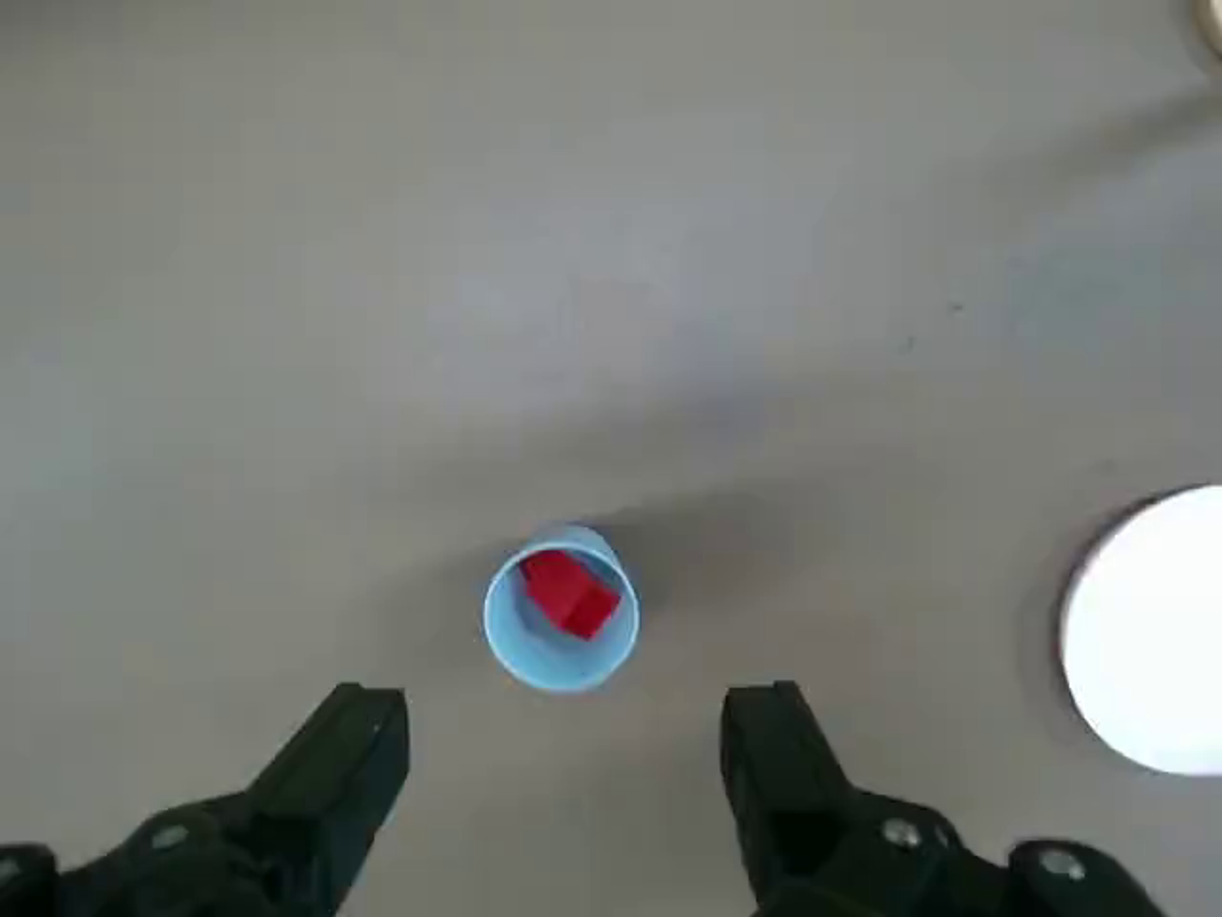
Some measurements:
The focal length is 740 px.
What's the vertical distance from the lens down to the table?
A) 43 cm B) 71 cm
A
